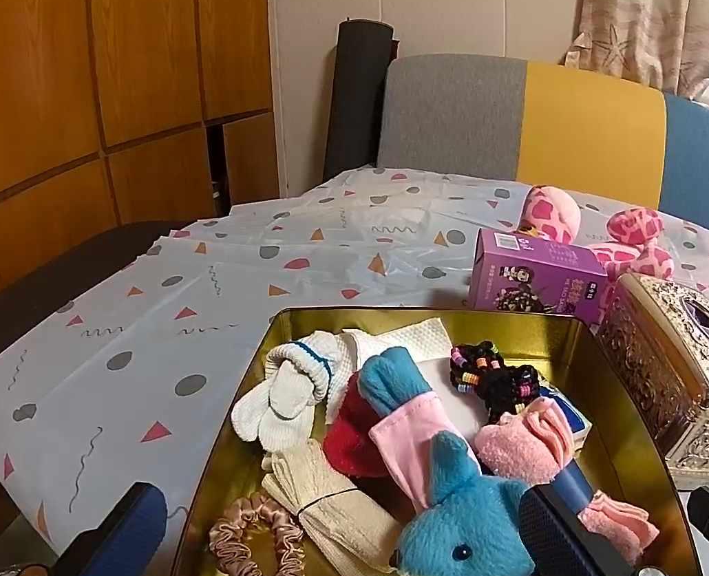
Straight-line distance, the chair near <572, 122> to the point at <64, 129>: 117.5 cm.
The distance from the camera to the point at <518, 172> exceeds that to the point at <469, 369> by 69.2 cm.
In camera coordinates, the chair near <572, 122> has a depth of 90.3 cm.
